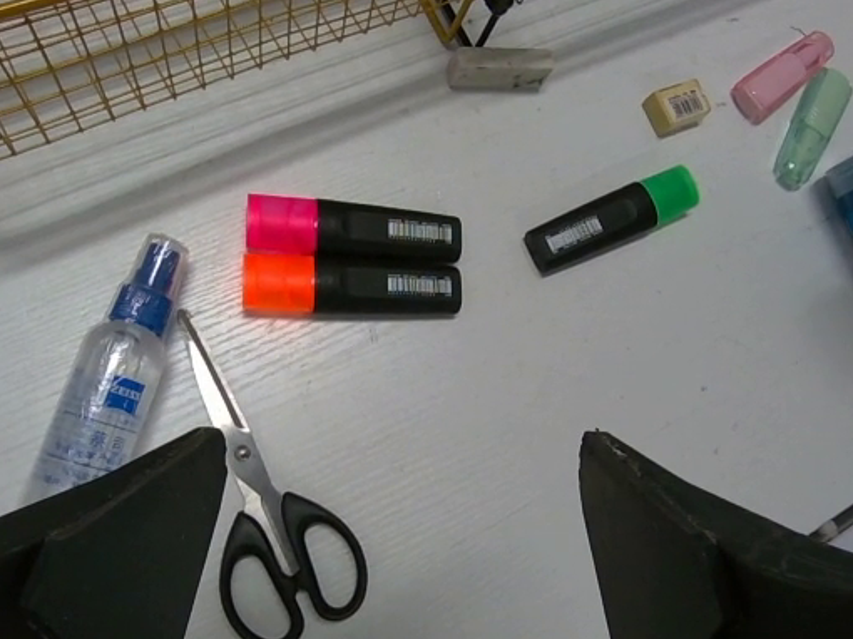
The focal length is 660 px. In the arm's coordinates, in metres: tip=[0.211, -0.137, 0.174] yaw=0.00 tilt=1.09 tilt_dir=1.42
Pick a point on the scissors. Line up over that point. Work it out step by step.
Scissors: pixel (273, 522)
Spot straight below the gripper: (314, 470)
Offset right in the image ≈ -0.018 m
Offset up in the image ≈ -0.024 m
Image right, in the arm's axes = (cos(yaw), sin(yaw)) = (cos(0.00), sin(0.00)) = (1.000, 0.000)
Image up, in the arm's axes = (-sin(yaw), cos(yaw)) = (0.000, 1.000)
Move = offset right × image right + offset up × image up = -0.018 × (1.000, 0.000) + (-0.024) × (0.000, 1.000) = (-0.018, -0.024) m
Goal = tip + move = (0.211, -0.137) + (-0.018, -0.024) = (0.193, -0.161) m
Distance to move = √((-0.018)² + (-0.024)²) = 0.030 m
Lined up before moving (within 0.02 m)? 0.030 ≥ 0.02, so no
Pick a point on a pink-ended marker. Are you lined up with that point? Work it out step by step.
Pink-ended marker: pixel (303, 226)
Spot straight below the gripper: (314, 470)
Offset right in the image ≈ -0.012 m
Offset up in the image ≈ 0.111 m
Image right, in the arm's axes = (cos(yaw), sin(yaw)) = (cos(0.00), sin(0.00)) = (1.000, 0.000)
Image up, in the arm's axes = (-sin(yaw), cos(yaw)) = (0.000, 1.000)
Move = offset right × image right + offset up × image up = -0.012 × (1.000, 0.000) + 0.111 × (0.000, 1.000) = (-0.012, 0.111) m
Goal = tip + move = (0.211, -0.137) + (-0.012, 0.111) = (0.199, -0.026) m
Distance to move = √((-0.012)² + 0.111²) = 0.112 m
Lined up (within 0.02 m)? 0.112 ≥ 0.02, so no
